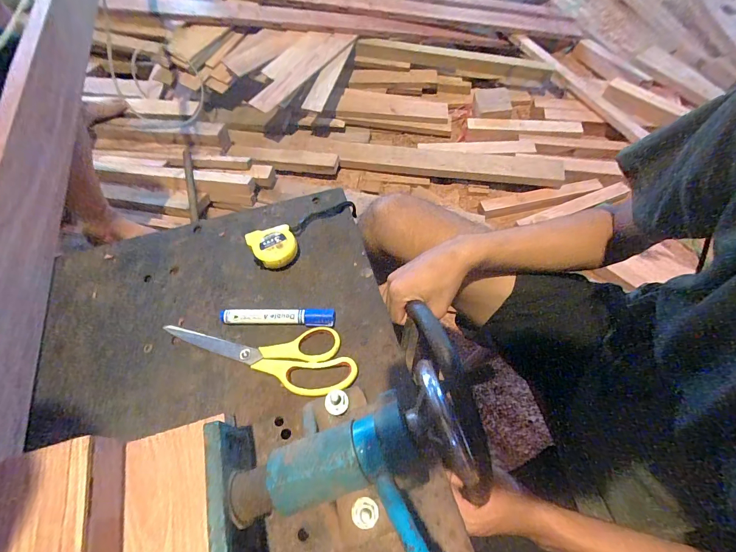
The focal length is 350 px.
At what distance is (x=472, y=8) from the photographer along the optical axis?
1.520 meters

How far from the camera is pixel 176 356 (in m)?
0.415

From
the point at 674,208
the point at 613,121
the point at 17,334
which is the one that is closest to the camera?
the point at 674,208

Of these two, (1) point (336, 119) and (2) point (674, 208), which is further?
(1) point (336, 119)

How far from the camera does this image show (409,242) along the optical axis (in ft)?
1.580

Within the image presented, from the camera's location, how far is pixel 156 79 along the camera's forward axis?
1.320 meters

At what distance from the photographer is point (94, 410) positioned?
0.391 m

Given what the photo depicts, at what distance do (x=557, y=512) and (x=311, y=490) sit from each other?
304 mm

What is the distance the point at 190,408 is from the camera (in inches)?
15.36

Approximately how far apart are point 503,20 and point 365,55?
0.624m

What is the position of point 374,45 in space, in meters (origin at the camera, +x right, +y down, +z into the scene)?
(0.030, -0.990, 1.496)

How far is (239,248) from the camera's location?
48.4 cm

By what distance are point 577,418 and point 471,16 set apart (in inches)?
66.50

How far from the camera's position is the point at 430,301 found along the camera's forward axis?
0.435 meters

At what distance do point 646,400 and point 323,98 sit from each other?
1430 millimetres

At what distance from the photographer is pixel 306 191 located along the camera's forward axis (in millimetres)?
1358

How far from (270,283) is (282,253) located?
0.043m

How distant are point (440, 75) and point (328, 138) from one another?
57.2 cm

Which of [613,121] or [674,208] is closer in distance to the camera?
[674,208]

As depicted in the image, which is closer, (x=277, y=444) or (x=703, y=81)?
(x=277, y=444)

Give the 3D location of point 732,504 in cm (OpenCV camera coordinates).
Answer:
(36.4, 22.9, 34.9)

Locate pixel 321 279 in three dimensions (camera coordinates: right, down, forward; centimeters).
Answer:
(-6.2, 0.4, 46.4)

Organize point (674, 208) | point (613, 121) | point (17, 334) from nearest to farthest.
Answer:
point (674, 208)
point (17, 334)
point (613, 121)
